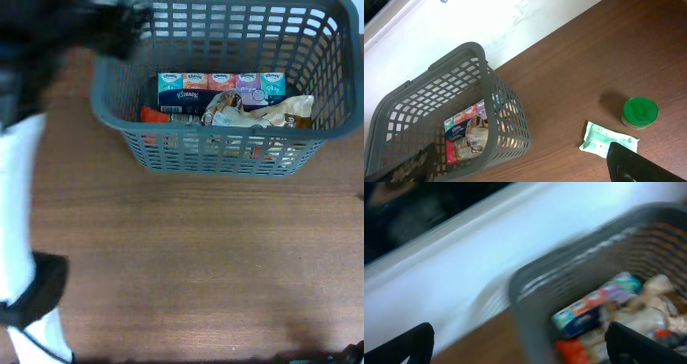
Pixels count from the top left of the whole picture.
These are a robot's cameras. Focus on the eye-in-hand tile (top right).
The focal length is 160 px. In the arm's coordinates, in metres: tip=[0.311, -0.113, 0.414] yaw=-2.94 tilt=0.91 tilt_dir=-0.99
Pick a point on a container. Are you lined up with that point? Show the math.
Container: pixel (485, 65)
Going straight down, the gripper lands at: (590, 156)
Offset right in the image ≈ -0.165 m
Offset up in the image ≈ 0.181 m
Image right, in the arm's axes = (cos(yaw), sin(yaw)) = (cos(-2.94), sin(-2.94)) = (-0.980, -0.200)
Image up, in the arm's axes = (-sin(yaw), cos(yaw)) = (0.200, -0.980)
Move = offset right × image right + offset up × image up = -0.165 × (-0.980, -0.200) + 0.181 × (0.200, -0.980) = (0.198, -0.144) m
New position = tip + move = (0.311, -0.113) + (0.198, -0.144) = (0.509, -0.257) m
Distance to move = √(0.198² + (-0.144)²) = 0.245 m
Lined up (within 0.02 m)? 0.245 ≥ 0.02, so no
